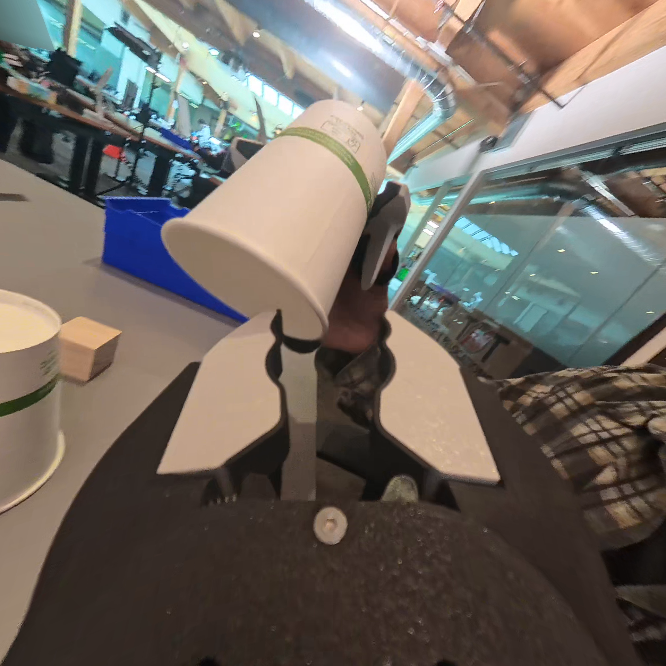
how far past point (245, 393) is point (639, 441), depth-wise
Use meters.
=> 0.16
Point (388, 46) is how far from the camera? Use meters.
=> 2.91
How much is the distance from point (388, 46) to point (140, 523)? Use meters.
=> 4.20
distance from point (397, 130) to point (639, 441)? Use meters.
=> 4.23
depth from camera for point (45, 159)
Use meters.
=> 2.45
